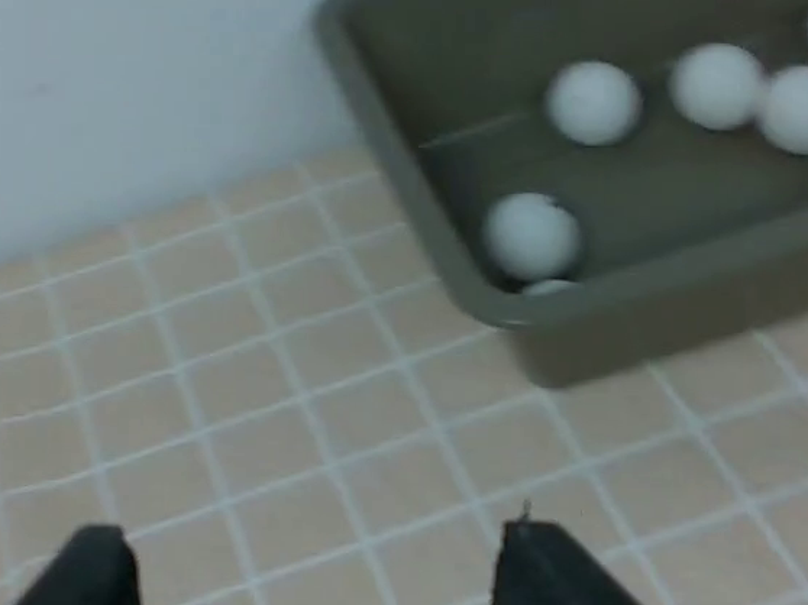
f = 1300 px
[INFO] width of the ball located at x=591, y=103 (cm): 4.4
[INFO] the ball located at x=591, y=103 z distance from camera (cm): 61.8
